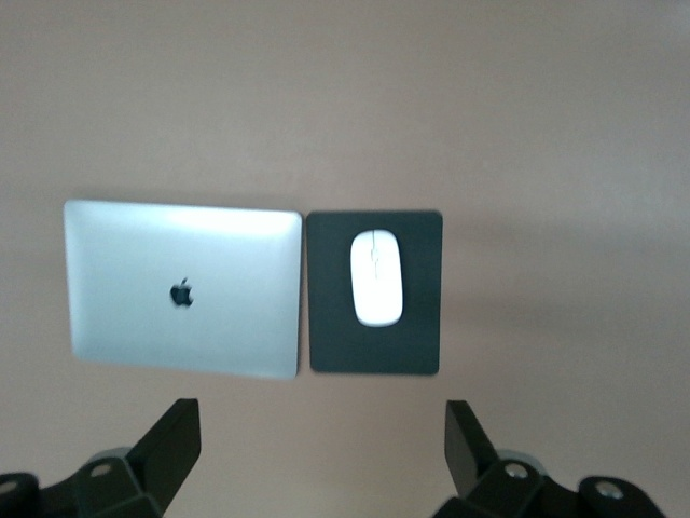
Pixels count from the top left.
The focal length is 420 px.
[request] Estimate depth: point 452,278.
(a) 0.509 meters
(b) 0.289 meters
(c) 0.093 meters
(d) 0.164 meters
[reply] a
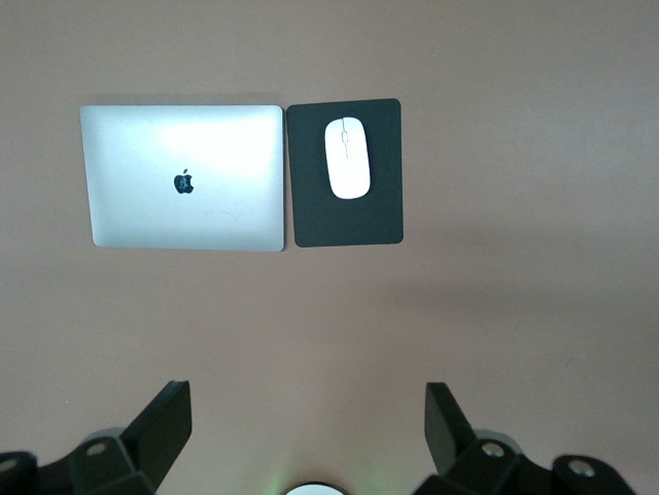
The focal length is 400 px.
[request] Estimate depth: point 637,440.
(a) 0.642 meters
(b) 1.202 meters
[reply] a
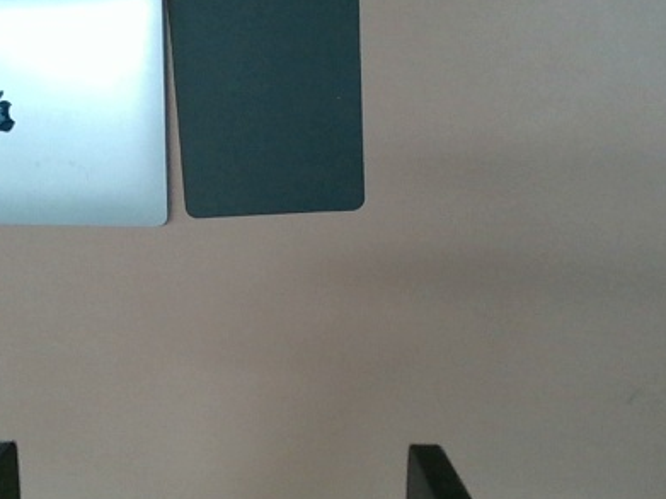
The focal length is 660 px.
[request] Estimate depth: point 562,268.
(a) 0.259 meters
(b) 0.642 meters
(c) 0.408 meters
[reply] b
